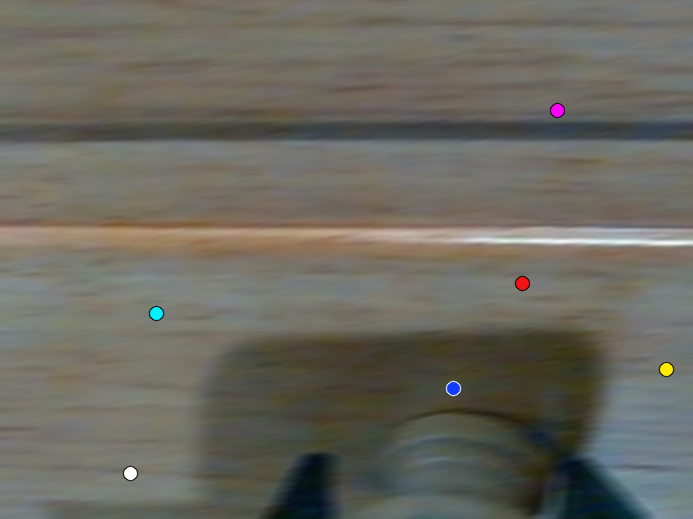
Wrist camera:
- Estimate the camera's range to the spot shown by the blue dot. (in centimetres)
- That's 9.5 cm.
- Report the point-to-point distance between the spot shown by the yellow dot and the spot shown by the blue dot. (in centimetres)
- My estimate is 2.1 cm.
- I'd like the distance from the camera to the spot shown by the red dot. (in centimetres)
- 8.4 cm or so.
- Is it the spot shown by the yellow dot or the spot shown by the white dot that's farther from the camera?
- It would be the spot shown by the white dot.
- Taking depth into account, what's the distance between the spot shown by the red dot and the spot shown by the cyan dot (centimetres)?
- About 3.6 cm apart.
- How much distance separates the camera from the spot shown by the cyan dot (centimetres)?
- Maybe 9.2 cm.
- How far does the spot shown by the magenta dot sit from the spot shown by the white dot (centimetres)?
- It comes to 6.9 cm.
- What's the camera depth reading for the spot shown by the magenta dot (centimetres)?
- It's 7.2 cm away.
